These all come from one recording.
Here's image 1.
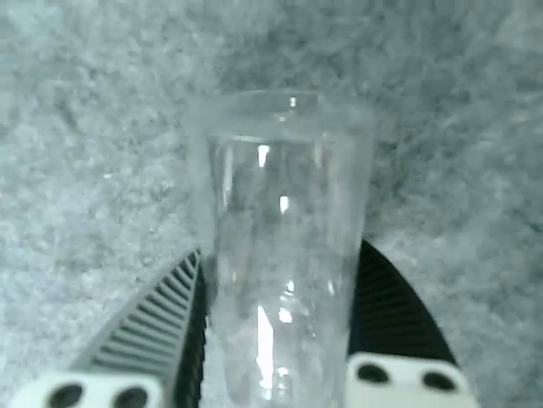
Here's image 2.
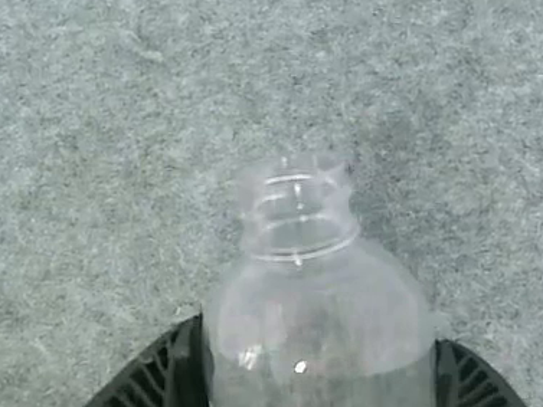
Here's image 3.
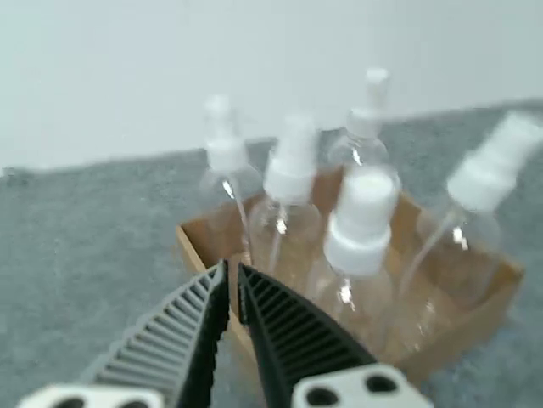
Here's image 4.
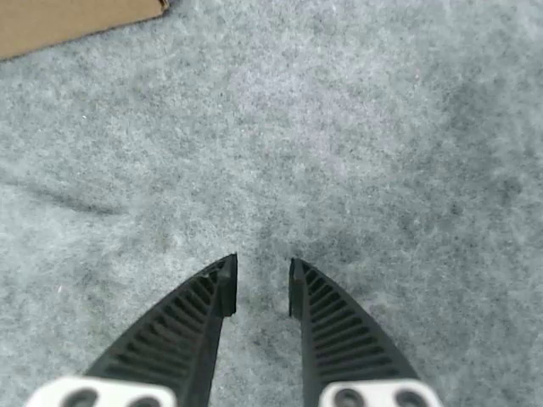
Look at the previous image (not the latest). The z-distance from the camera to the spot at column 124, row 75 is 42.5 cm.
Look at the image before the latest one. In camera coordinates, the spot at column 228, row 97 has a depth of 46.8 cm.
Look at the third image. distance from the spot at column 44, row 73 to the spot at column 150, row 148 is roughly 13.8 cm
